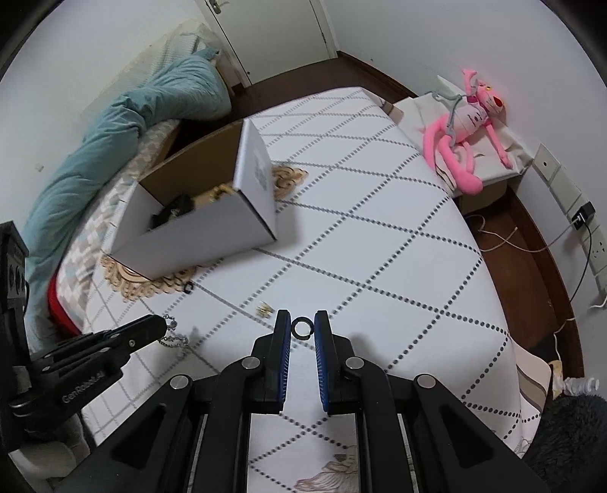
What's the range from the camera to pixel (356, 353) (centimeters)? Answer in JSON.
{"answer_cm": 14.9}

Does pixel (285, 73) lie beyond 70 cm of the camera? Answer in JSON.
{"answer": true}

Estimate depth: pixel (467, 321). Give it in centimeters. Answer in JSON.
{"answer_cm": 13.1}

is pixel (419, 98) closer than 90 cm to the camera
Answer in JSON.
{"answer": true}

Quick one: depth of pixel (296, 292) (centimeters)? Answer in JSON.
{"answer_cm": 18.4}

